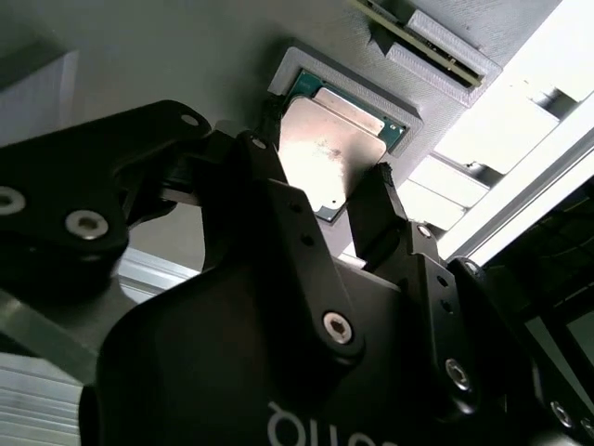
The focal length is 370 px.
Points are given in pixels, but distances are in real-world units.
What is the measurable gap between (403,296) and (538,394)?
1.45 inches

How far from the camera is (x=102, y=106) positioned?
14.6 cm

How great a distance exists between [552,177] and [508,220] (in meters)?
0.029

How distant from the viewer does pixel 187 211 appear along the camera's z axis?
180 millimetres

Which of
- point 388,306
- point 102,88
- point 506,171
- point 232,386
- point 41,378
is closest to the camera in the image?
point 232,386

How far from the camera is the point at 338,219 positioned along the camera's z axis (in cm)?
16.7

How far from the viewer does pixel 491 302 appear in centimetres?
10.7

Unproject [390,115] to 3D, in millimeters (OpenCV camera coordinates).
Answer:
(35, -39, 136)

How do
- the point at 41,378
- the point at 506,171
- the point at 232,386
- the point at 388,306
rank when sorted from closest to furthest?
the point at 232,386 → the point at 388,306 → the point at 506,171 → the point at 41,378

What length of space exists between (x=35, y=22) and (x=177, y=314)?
0.127 metres

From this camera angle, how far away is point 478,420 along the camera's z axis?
76 millimetres

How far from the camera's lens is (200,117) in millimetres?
113

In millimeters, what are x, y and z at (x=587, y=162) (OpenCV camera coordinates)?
(133, -27, 166)

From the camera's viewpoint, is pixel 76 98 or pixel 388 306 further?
pixel 76 98

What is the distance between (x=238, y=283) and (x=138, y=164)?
1.54 inches

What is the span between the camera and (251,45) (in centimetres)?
13.1

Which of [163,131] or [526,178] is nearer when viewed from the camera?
[163,131]

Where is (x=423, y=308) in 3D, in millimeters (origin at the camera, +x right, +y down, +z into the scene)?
(32, 21, 90)

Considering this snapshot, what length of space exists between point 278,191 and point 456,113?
3.63 inches

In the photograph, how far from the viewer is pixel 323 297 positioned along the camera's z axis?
0.073m

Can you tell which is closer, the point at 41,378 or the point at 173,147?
the point at 173,147

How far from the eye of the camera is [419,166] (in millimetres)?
171

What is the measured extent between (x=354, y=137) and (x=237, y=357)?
98mm
